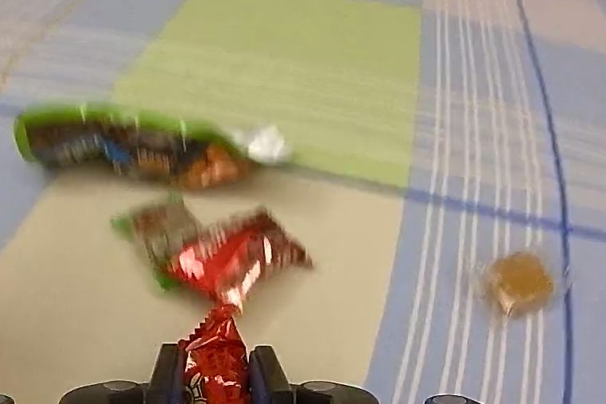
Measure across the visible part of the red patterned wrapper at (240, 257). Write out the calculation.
True span ≈ 3.9 cm
Edges: (192, 288), (284, 230)
Span in the image = √((284 - 192)² + (288 - 230)²) = 109 px
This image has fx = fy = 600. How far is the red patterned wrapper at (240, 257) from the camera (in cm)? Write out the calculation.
Depth = focal length × true span / span in the image = 600 × 3.9 / 109 = 21.5 cm
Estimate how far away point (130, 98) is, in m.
0.294
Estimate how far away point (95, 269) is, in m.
0.222
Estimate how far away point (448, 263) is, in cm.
21.7
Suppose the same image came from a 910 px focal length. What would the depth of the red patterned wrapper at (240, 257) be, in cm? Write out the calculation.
Depth = focal length × true span / span in the image = 910 × 3.9 / 109 = 32.6 cm
